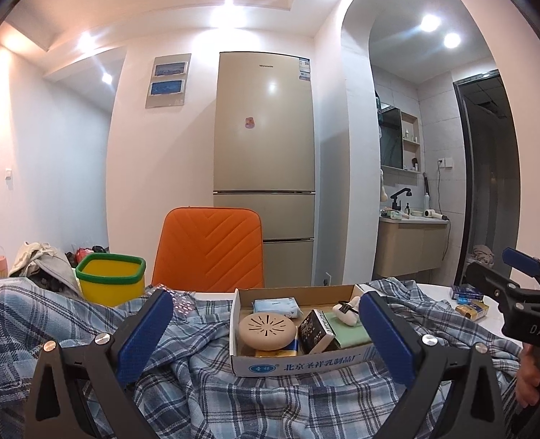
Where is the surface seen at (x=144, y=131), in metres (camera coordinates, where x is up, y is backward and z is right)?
(0.673, -1.385, -0.941)

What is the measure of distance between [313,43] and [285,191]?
1.56m

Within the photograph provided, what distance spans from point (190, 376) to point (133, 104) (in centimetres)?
185.9

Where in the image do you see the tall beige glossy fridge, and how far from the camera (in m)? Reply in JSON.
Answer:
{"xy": [265, 148], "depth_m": 1.065}

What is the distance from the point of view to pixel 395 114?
5.441 ft

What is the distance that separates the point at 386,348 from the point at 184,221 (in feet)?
2.29

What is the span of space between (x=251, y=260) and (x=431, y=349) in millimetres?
603

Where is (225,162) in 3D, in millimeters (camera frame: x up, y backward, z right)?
(278, -1038, -213)

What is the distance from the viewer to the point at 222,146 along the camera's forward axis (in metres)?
1.03

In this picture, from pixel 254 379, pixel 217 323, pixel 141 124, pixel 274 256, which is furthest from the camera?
pixel 141 124

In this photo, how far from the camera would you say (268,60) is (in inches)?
39.66

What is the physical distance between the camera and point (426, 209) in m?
1.67

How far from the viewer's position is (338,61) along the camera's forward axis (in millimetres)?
1202

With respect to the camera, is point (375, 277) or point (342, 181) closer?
point (342, 181)

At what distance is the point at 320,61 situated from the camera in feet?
4.82

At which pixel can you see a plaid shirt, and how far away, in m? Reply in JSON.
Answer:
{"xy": [200, 390], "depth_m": 0.179}

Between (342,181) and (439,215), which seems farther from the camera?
(439,215)

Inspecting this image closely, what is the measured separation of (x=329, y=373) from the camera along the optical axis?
22.4 cm

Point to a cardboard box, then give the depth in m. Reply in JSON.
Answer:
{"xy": [301, 364], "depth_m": 0.225}

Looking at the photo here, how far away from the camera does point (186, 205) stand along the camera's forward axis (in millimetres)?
1512
